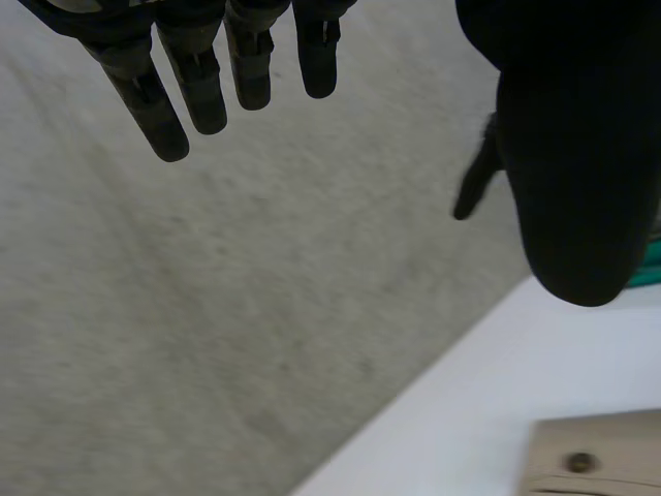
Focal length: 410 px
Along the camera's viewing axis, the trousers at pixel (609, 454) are 12.3 inches out.
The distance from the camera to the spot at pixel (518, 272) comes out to 33.6 inches.
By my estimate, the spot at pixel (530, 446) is 14.6 inches from the camera.
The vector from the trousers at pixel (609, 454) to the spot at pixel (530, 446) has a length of 2.8 inches.
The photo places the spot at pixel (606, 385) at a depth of 15.3 inches.
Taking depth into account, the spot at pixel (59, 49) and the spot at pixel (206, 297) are 17.1 inches apart.
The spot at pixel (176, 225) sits 23.8 inches from the camera.
